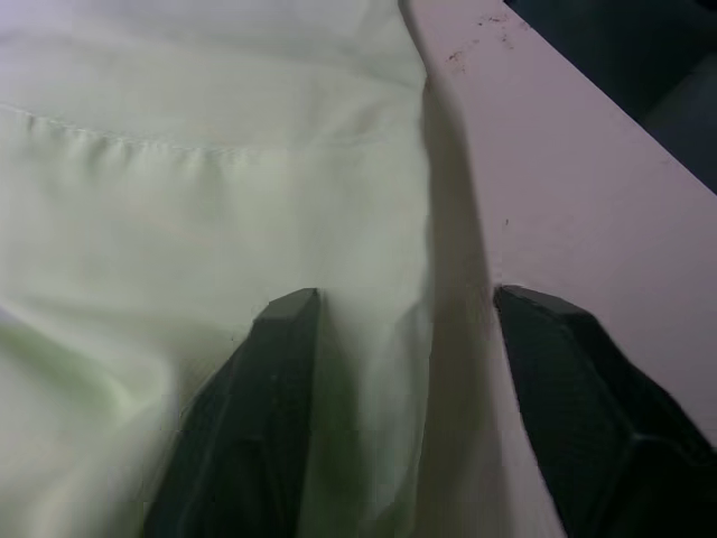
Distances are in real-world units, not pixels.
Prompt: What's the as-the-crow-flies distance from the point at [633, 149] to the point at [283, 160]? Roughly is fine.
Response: Best guess: 10cm.

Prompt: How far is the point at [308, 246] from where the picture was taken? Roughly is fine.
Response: The point at [308, 246] sits about 11cm away.

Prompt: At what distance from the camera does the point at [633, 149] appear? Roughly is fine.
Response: The point at [633, 149] sits about 12cm away.

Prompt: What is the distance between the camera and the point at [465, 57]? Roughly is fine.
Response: 14cm, roughly.

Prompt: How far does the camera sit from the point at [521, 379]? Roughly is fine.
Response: Somewhere near 9cm.

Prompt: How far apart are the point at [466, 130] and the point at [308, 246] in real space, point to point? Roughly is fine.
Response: Estimated: 6cm.

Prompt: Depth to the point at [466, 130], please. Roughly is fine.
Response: It's about 13cm away.

